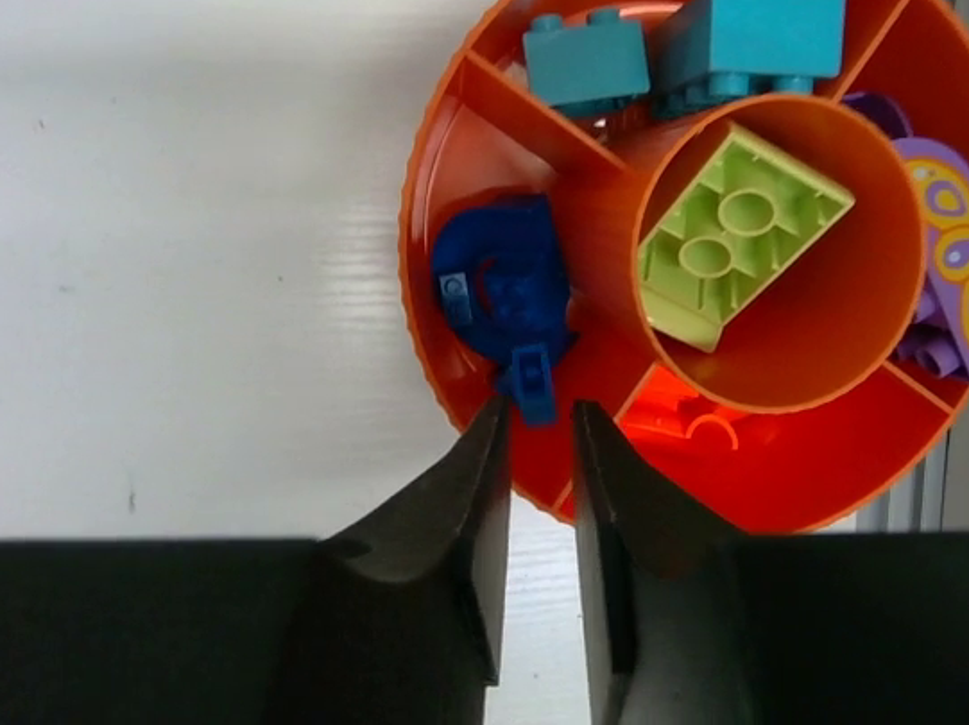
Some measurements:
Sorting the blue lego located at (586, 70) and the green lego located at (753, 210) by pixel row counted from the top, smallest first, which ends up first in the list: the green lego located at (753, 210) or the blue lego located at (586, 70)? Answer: The blue lego
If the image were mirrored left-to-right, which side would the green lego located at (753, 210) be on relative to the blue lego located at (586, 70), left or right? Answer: Left
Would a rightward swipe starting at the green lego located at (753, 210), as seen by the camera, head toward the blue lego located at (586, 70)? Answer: No
